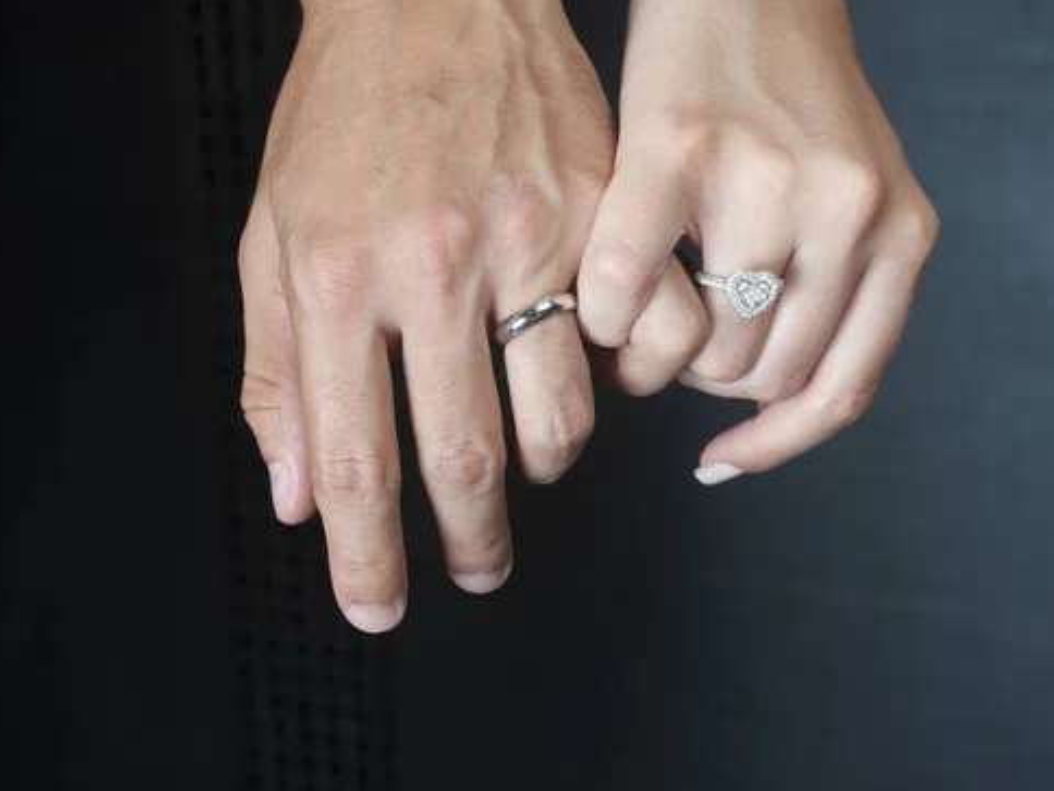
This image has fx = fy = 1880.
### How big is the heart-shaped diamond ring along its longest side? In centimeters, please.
About 2.1 centimeters.

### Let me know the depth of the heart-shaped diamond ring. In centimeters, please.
Estimated at 47.0 centimeters.

